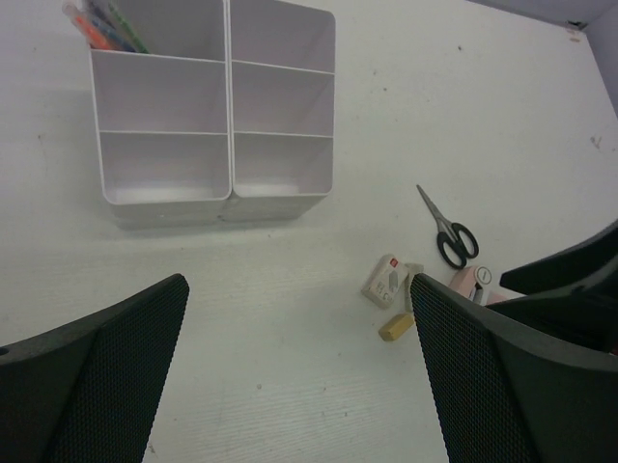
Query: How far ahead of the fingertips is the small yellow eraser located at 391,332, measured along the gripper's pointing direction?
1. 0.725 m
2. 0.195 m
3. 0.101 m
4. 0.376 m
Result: 3
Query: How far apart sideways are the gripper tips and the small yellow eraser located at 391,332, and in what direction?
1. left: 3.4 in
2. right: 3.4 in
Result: 2
